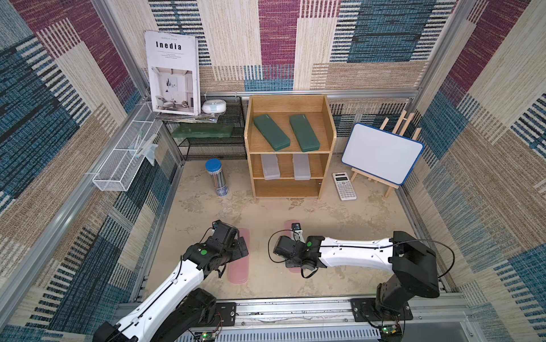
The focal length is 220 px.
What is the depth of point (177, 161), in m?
1.241
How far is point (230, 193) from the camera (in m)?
1.076
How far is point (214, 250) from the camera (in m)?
0.616
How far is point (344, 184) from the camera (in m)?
1.091
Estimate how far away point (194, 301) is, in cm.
63.7
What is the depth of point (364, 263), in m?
0.500
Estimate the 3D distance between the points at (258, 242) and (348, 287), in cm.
38.9
